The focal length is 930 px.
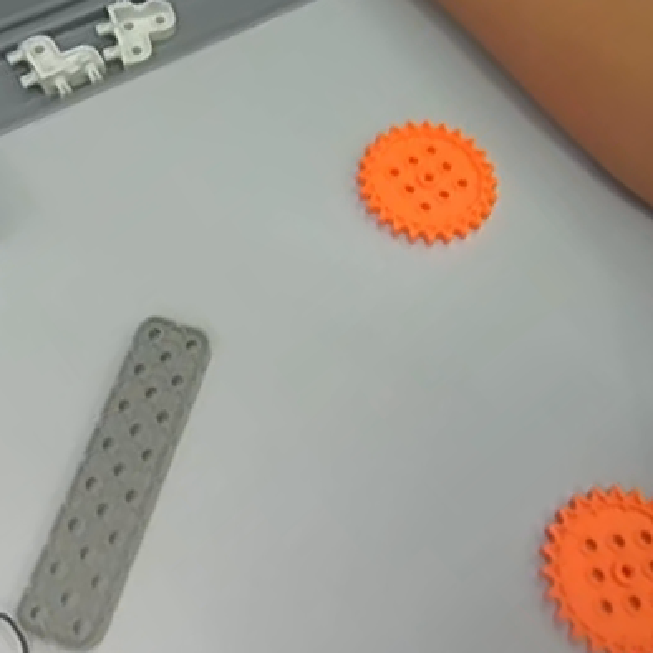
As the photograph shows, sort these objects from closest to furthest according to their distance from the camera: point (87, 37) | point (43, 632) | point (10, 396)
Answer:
1. point (43, 632)
2. point (10, 396)
3. point (87, 37)

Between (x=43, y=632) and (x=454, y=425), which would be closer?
(x=43, y=632)

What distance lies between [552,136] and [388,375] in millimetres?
119

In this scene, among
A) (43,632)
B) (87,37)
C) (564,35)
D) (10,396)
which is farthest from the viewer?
(87,37)

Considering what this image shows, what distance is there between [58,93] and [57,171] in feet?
0.113

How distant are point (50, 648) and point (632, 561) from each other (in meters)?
0.172

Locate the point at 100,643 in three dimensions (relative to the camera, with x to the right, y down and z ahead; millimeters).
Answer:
(-63, 88, 270)

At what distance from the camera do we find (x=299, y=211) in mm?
337

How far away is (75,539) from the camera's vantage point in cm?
27.9

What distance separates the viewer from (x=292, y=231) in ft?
1.091

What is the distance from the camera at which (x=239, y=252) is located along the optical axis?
1.075 feet

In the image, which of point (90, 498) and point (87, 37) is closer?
point (90, 498)

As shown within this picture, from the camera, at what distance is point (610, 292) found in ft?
1.092

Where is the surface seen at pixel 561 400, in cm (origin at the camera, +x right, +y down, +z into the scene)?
(8.0, 2.5, 31.6)

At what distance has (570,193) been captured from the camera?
347 millimetres

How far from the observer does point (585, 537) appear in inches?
11.39

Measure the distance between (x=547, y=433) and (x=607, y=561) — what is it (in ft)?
0.145

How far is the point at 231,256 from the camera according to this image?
0.326m

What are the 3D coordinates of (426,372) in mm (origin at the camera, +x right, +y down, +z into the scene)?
(34, 15, 316)

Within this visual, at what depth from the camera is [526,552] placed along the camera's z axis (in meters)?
0.292

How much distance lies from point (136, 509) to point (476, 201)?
15.8 cm

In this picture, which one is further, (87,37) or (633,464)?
(87,37)

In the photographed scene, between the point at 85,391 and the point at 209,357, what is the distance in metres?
0.040
